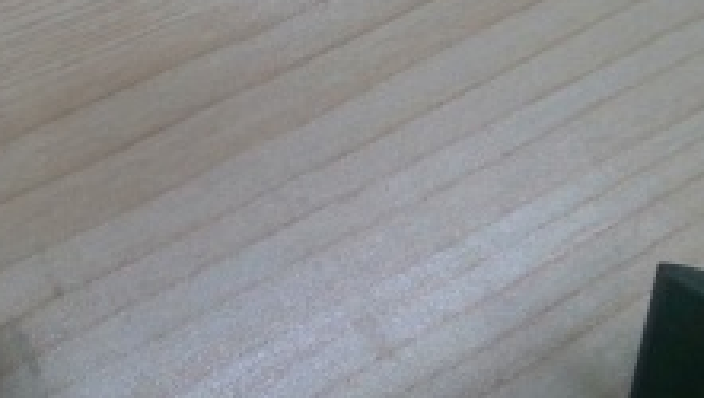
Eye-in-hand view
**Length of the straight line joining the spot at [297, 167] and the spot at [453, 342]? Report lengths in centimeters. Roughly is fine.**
4

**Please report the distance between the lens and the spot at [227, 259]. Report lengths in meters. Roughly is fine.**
0.11

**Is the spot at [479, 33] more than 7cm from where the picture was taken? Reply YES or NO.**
YES

